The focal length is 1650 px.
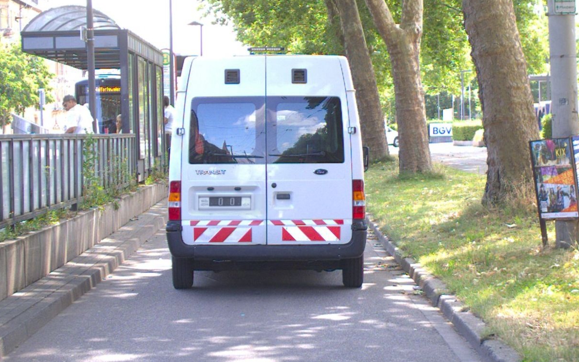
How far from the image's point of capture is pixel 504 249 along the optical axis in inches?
728

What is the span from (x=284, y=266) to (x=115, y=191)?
683 centimetres

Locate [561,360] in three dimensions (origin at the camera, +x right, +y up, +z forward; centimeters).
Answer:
(171, -112, 1036)

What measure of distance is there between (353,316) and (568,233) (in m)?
6.08

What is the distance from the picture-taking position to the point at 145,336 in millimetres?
12681

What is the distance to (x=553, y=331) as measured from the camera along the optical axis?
38.7 feet

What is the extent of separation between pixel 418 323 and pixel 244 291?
3114 millimetres

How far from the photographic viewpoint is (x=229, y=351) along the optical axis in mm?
11676

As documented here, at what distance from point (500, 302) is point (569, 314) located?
42.1 inches

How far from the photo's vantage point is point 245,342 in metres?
12.3

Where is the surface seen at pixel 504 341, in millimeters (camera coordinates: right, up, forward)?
(1499, -1110, 11512)

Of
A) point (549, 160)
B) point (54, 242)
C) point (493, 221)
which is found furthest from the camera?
point (493, 221)

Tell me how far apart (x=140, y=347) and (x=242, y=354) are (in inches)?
30.7

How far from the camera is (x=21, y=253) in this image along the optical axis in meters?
14.3

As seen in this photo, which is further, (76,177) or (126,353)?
(76,177)

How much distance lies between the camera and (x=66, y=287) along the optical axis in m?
15.3

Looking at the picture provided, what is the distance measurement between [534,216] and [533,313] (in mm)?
7929

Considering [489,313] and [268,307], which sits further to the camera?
[268,307]

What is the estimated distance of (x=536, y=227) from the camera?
20055mm

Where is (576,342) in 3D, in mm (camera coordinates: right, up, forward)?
(1928, -1076, 11112)

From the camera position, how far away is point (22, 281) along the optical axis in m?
14.3

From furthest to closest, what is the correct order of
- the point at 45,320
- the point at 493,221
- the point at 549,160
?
1. the point at 493,221
2. the point at 549,160
3. the point at 45,320

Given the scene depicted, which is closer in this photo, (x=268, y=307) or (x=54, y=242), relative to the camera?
(x=268, y=307)
